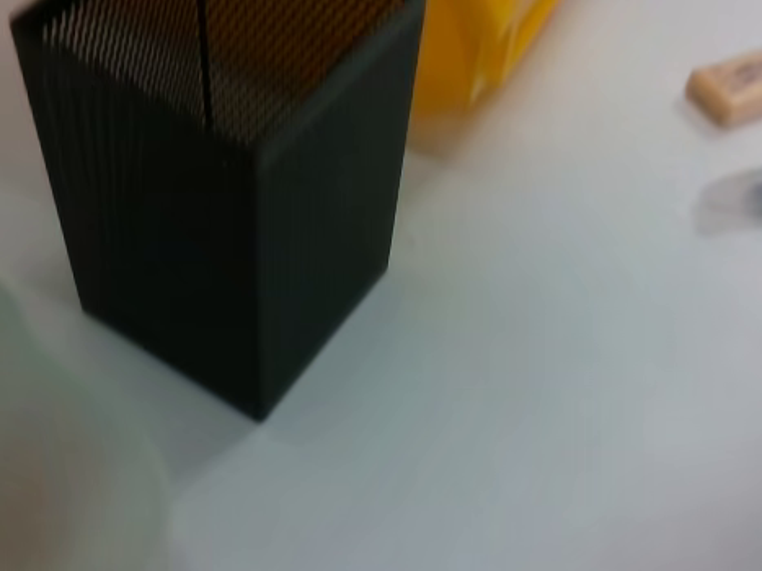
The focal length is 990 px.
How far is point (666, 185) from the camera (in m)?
0.342
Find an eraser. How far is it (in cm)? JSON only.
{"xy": [735, 88], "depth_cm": 35.1}
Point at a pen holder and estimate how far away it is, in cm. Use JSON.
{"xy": [248, 206], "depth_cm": 21.7}
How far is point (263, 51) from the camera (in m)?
0.285
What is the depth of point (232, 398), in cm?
29.0
